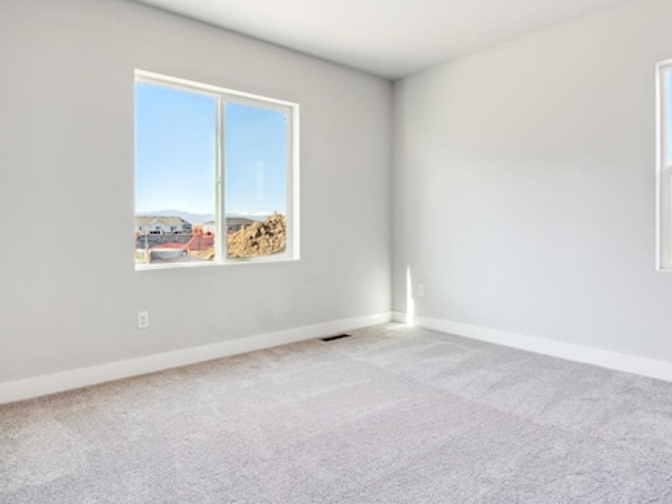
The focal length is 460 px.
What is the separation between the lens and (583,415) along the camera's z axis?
2.60 metres

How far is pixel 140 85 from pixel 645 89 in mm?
3587

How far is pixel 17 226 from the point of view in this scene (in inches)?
106

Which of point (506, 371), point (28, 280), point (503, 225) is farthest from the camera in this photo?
point (503, 225)

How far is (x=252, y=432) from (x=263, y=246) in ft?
6.46

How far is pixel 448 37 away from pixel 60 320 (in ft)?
11.8

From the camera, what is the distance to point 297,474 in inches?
78.7

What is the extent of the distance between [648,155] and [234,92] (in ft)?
10.2

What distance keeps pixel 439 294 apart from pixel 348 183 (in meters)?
1.41

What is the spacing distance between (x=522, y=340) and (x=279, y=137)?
276 centimetres

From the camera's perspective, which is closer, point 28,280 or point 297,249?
point 28,280

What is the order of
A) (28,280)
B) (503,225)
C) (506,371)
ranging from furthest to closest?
(503,225) > (506,371) > (28,280)

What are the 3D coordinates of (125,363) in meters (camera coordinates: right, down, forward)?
(-1.45, 0.76, 3.18)

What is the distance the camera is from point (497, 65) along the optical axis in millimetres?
3948

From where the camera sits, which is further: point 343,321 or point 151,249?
point 343,321

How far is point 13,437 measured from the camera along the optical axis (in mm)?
2300

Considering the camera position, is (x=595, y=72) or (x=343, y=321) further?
(x=343, y=321)

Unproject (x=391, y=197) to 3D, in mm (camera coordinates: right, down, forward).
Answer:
(596, -602, 4945)

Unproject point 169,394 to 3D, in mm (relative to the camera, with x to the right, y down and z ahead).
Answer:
(-1036, 877, 2886)

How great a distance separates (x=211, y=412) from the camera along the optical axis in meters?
2.62

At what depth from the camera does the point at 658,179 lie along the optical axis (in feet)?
10.4

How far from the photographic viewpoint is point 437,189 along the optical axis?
4509 mm

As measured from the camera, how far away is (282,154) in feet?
13.6
